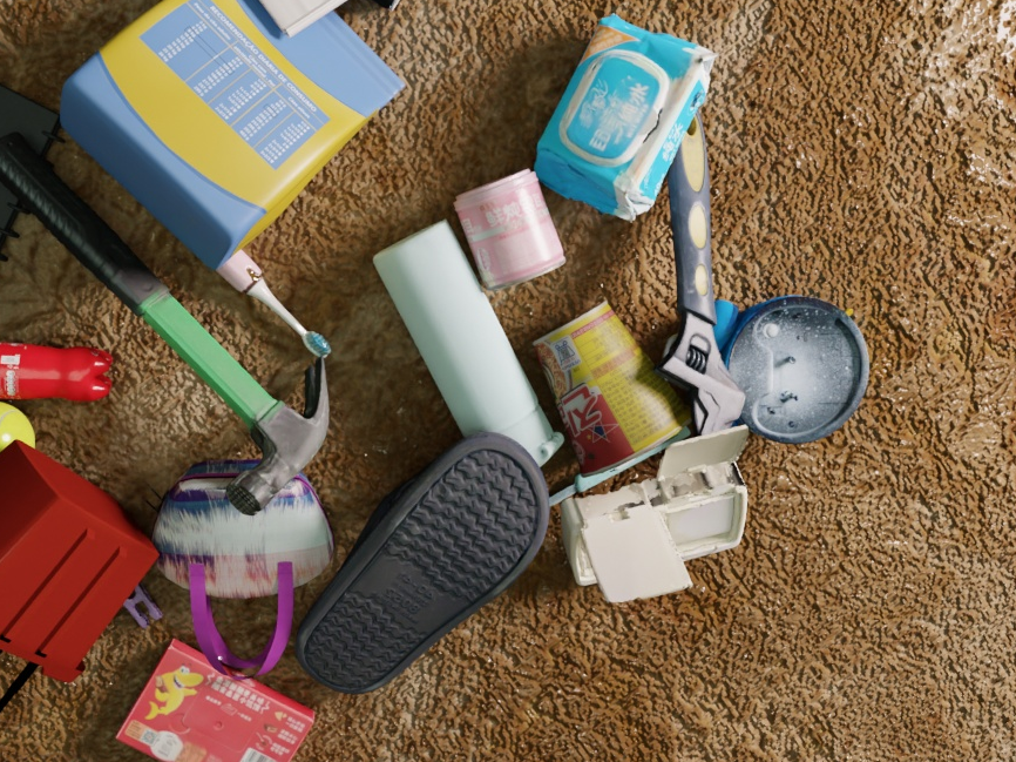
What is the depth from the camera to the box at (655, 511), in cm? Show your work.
Opposite edges: (563, 535), (748, 436)
Real span across the line of sight ≈ 15.7 cm
Span in pixels = √((748 − 563)² + (535 − 436)²) = 210 px
Focal length ≈ 1080 px
Depth = focal length × real span / span in pixels = 1080 × 15.7 / 210 = 80.7 cm
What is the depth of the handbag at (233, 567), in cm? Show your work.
Opposite edges: (245, 460), (246, 672)
Real span across the line of sight ≈ 16.6 cm
Span in pixels = √((246 − 245)² + (672 − 460)²) = 212 px
Depth = focal length × real span / span in pixels = 1080 × 16.6 / 212 = 84.6 cm
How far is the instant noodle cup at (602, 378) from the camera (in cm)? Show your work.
Opposite edges: (575, 318), (642, 450)
Real span across the line of sight ≈ 11.5 cm
Span in pixels = √((642 − 575)² + (450 − 318)²) = 148 px
Depth = focal length × real span / span in pixels = 1080 × 11.5 / 148 = 83.9 cm
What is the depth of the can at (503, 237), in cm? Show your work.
Opposite edges: (492, 182), (527, 280)
Real span across the line of sight ≈ 8.0 cm
Span in pixels = √((527 − 492)² + (280 − 182)²) = 104 px
Depth = focal length × real span / span in pixels = 1080 × 8.0 / 104 = 83.1 cm
